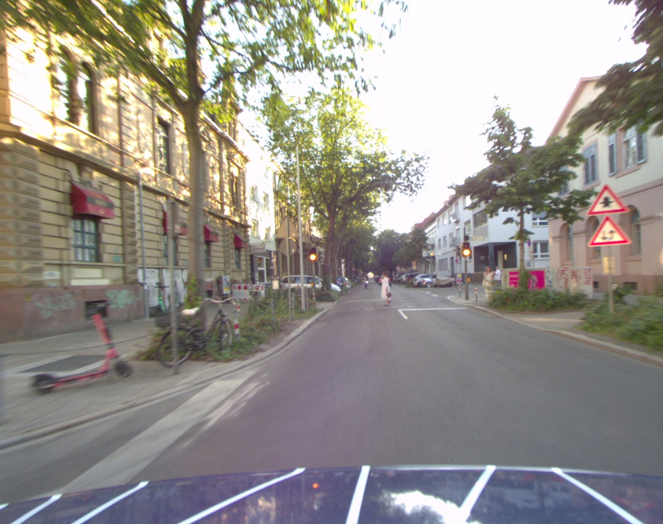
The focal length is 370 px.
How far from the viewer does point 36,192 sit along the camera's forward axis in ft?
34.4

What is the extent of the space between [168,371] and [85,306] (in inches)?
251

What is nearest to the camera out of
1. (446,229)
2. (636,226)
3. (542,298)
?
(542,298)

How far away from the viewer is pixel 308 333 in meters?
11.5

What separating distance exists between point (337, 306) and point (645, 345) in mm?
15468

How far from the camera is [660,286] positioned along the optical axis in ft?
43.2

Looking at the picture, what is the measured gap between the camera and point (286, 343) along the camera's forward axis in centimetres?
953

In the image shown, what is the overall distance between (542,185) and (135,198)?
14.9m

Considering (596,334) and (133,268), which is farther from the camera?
(133,268)

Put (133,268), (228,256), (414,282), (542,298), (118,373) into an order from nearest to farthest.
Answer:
(118,373) < (542,298) < (133,268) < (228,256) < (414,282)

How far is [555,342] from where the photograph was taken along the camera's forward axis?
8.17 metres

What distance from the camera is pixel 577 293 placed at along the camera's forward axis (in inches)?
568

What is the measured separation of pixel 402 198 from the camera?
2917 cm

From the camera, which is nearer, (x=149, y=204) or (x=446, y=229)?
(x=149, y=204)

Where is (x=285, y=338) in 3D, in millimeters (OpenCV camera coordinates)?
(-1174, 2103, 10184)

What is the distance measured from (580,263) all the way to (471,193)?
976cm

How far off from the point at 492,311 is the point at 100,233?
14018 millimetres

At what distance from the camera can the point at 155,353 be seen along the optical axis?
7.33m

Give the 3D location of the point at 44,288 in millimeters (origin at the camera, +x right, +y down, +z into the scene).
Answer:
(-7420, 732, 10474)

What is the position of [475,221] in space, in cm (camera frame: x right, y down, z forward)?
(1569, -425, 3844)

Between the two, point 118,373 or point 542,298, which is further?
point 542,298

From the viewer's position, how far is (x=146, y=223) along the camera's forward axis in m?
15.2

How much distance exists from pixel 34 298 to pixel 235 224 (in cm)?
1473
